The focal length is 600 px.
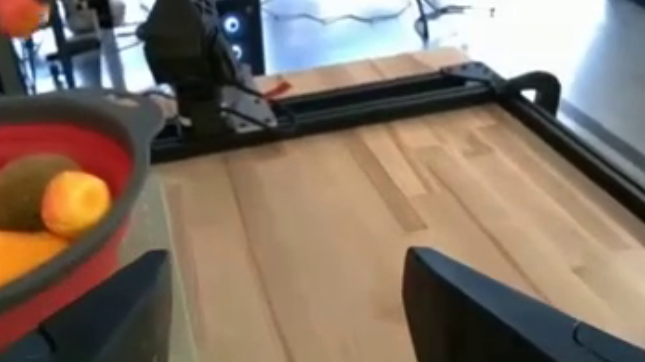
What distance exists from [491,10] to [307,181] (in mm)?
3075

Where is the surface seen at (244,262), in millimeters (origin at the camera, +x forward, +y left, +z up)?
(552, 73, -75)

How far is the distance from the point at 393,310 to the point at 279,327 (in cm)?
9.3

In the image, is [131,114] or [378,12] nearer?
[131,114]

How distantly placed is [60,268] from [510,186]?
50.7cm

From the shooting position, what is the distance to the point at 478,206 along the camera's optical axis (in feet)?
2.010

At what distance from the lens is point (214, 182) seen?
2.171 feet

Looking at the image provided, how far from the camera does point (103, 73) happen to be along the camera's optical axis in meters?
2.809

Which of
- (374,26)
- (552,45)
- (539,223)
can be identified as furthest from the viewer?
(374,26)

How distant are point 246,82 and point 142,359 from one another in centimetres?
68.9

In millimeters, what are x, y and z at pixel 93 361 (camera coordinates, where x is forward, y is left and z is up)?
(63, 25, -20)

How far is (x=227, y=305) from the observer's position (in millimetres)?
507

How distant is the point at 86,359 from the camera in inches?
2.50

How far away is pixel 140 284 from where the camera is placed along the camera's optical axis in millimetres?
85

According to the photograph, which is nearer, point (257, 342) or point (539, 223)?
point (257, 342)

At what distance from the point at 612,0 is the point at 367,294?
349.6 centimetres

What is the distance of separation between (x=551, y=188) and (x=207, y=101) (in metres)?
0.383

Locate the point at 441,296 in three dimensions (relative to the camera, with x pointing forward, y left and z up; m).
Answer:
(0.095, -0.018, -0.017)

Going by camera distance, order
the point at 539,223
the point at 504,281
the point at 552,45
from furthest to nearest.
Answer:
the point at 552,45 → the point at 539,223 → the point at 504,281

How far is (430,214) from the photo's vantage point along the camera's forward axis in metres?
0.606

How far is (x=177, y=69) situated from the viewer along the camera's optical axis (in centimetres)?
67.2

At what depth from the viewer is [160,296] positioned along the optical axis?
89 millimetres

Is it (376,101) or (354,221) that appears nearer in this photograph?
(354,221)
